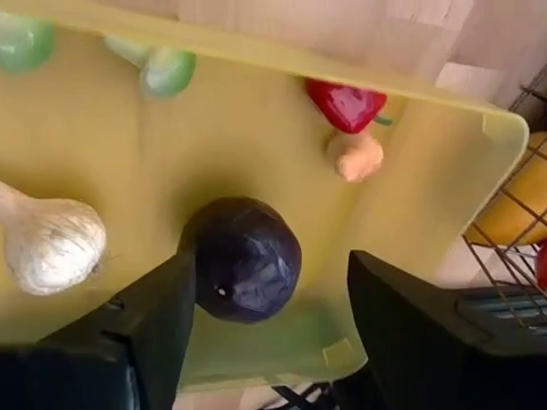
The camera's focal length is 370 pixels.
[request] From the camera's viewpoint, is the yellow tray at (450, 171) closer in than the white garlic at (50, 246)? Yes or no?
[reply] no
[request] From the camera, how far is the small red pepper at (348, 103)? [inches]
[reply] Seen from the camera, the small red pepper at (348, 103) lies at a depth of 7.1 in.
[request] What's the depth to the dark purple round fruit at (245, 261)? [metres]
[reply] Measured from the camera, the dark purple round fruit at (245, 261) is 0.190 m away.
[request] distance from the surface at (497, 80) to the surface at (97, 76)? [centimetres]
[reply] The distance separating the surface at (497, 80) and the surface at (97, 76) is roughly 22.3 cm.
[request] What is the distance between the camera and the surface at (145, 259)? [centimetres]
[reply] Seen from the camera, the surface at (145, 259) lies at a depth of 22.9 cm.
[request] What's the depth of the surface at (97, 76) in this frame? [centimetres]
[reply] From the lens, the surface at (97, 76) is about 16.0 cm away.
